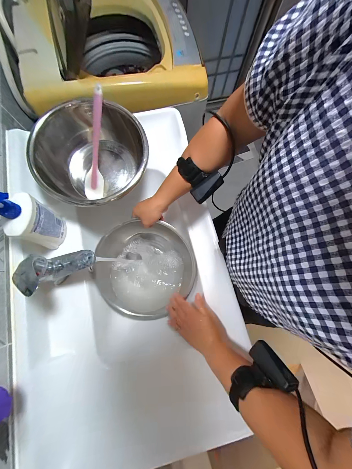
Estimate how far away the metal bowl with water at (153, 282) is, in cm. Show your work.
Endpoints: (93, 269), (197, 269)
Physical size ~ 28.4 cm
Size in the image = 197 - 93 = 104 px
Focal length ~ 180 px
Distance from the camera = focal length * physical size / size in the image = 180 * 28.4 / 104 = 49.2 cm
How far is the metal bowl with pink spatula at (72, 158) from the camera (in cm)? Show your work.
Endpoints: (26, 151), (149, 151)
Physical size ~ 32.2 cm
Size in the image = 149 - 26 = 123 px
Distance from the camera = focal length * physical size / size in the image = 180 * 32.2 / 123 = 47.1 cm
